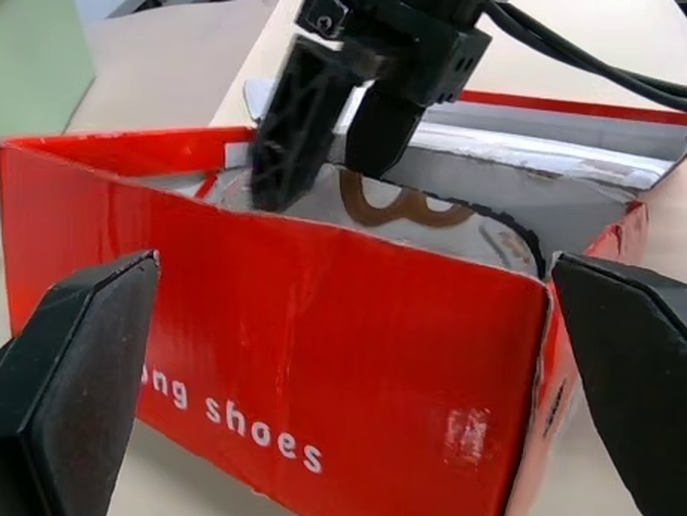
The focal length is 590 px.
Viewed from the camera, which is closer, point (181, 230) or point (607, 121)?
point (181, 230)

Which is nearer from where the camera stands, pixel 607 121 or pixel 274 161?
pixel 274 161

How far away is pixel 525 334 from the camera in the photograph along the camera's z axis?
0.390 ft

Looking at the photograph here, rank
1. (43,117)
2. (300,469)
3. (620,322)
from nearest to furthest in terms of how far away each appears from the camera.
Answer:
(620,322), (300,469), (43,117)

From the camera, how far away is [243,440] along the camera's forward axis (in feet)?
0.559

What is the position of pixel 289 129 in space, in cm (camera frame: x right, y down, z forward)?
(-2.1, -4.9, 22.0)

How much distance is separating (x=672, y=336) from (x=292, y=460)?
113 millimetres

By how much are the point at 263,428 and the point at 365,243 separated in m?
0.066

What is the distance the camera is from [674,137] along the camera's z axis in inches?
11.07

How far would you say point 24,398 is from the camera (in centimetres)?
5.9

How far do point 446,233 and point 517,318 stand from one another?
0.108m

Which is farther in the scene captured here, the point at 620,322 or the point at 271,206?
the point at 271,206

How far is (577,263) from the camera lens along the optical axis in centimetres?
10.1

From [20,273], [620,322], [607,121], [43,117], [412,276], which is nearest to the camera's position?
[620,322]

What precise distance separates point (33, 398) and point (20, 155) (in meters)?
0.156

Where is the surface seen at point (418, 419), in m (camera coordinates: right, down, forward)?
(0.017, 0.037, 0.135)

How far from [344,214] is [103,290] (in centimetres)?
17.4

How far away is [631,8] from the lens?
0.499 meters

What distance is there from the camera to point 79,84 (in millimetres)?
548

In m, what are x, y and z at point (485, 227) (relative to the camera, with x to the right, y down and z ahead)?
(0.051, -0.011, 0.218)

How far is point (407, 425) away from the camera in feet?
0.450

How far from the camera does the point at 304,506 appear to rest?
16.2 cm

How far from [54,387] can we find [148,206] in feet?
0.349
